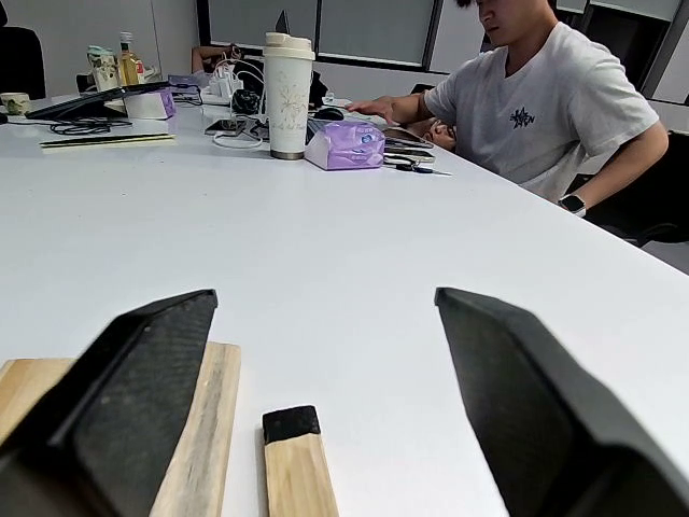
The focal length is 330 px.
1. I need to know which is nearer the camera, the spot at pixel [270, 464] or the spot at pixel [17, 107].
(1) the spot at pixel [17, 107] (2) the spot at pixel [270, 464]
2
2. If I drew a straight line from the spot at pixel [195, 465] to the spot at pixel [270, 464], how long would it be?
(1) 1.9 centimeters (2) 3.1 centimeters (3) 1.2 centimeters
2
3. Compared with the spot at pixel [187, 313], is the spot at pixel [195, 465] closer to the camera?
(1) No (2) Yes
1
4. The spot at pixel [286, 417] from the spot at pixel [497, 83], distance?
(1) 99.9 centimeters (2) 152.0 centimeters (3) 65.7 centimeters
1
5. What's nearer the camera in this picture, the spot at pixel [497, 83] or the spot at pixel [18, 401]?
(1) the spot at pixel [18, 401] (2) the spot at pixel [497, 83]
1
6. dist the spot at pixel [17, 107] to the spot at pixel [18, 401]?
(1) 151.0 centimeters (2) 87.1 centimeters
2
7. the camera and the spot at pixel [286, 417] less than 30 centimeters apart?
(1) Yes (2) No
1
